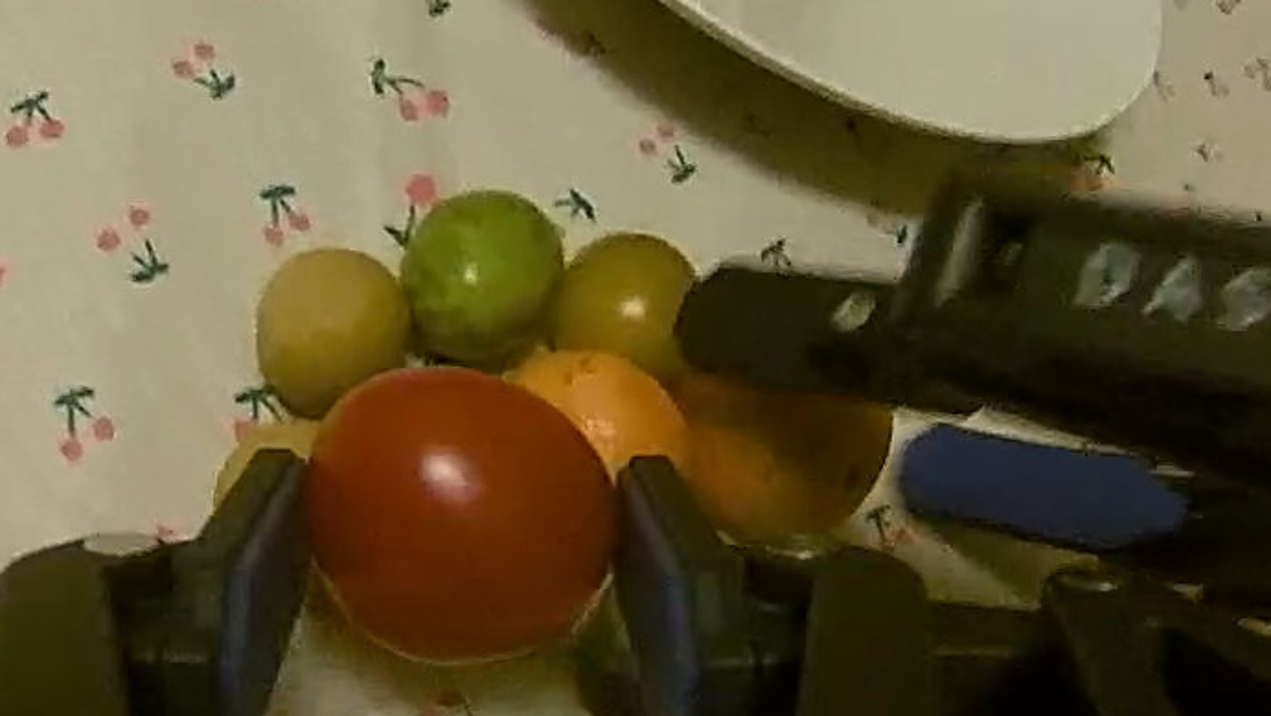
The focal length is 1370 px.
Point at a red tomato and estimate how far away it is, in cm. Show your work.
Location: (457, 499)
Endpoints: (459, 370), (459, 659)
Size in pixels = 659 - 370 = 289 px
Real size ≈ 3.3 cm
Depth = focal length × real size / size in pixels = 1370 × 3.3 / 289 = 15.6 cm
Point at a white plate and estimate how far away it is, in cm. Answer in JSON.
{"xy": [997, 10], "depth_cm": 34.4}
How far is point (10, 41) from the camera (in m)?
0.247
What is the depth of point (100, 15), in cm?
25.5
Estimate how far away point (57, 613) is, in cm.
9.2
